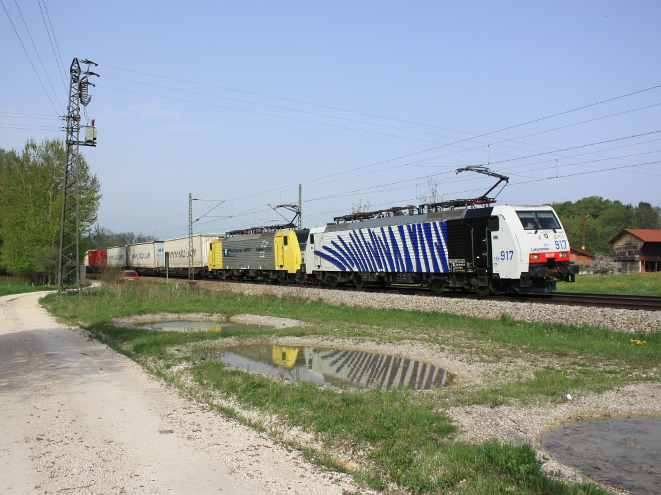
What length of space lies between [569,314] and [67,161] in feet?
79.1

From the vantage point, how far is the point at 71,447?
17.7ft

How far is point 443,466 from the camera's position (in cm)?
476

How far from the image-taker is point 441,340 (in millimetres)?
12525

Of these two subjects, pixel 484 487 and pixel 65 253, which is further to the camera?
pixel 65 253

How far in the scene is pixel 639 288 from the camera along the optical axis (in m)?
25.8

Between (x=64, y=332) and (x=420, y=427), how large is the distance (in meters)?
13.0

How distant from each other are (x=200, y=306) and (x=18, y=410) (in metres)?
14.7

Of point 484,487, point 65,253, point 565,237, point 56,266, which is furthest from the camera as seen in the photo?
point 56,266

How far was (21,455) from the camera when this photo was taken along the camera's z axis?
5.10 metres

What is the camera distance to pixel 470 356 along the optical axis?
35.1 feet

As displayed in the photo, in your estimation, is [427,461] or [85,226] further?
[85,226]

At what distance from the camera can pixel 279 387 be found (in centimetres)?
777

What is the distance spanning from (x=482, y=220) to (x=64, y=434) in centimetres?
1551

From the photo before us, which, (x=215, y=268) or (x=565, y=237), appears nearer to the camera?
(x=565, y=237)

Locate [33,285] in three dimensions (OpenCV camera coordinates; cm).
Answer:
(-2618, 336, 4185)

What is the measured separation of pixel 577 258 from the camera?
6182 centimetres

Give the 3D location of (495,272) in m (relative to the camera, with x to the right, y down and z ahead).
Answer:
(5.96, 0.91, 17.67)

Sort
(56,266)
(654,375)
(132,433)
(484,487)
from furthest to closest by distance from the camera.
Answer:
(56,266) > (654,375) > (132,433) > (484,487)

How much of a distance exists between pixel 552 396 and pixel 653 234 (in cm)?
5780

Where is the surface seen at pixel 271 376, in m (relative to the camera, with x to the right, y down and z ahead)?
(-1.13, 2.46, 9.19)

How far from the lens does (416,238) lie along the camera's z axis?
21.1 meters

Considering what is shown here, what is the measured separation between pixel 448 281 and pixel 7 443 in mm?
17189
